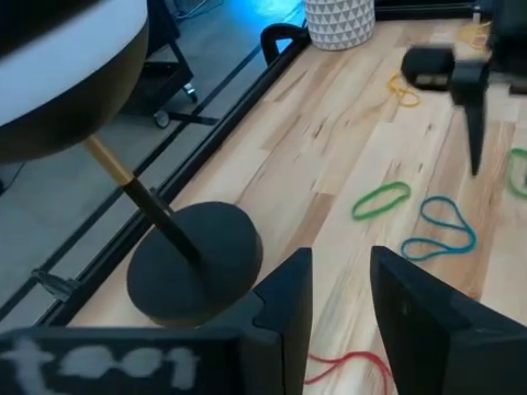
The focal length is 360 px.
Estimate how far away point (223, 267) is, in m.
0.372
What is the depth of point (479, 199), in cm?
38.8
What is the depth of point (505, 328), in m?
0.060
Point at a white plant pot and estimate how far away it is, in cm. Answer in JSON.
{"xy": [339, 18], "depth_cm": 64.1}
